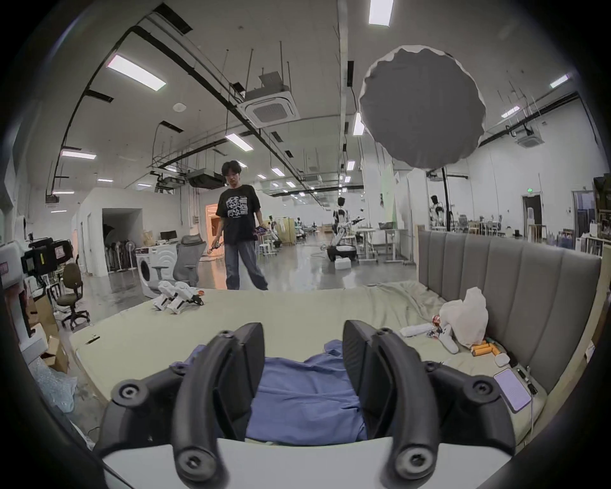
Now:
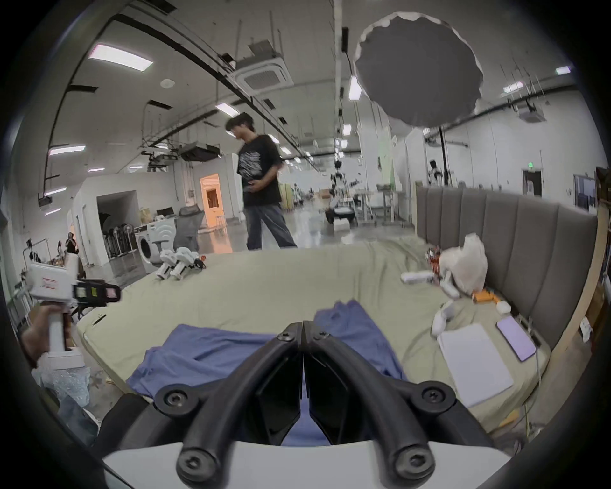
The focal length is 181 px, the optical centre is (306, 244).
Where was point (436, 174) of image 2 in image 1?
[437, 210]
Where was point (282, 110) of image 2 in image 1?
[289, 144]
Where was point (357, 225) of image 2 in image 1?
[358, 263]
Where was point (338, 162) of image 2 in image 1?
[341, 199]
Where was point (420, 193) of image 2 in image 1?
[423, 238]
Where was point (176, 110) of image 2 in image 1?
[187, 135]
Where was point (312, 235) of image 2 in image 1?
[314, 272]
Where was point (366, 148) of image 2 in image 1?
[369, 184]
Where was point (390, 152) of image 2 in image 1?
[393, 189]
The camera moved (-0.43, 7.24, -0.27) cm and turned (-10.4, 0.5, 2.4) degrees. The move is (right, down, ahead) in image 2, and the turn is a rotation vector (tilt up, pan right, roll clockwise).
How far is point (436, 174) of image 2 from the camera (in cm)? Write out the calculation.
Same point in image 1: (437, 210)
Lens distortion: too large to triangulate
Estimated depth ~ 356.2 cm
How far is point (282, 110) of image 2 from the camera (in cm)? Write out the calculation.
Same point in image 1: (289, 144)
Lens distortion: too large to triangulate
Estimated depth ~ 638.8 cm
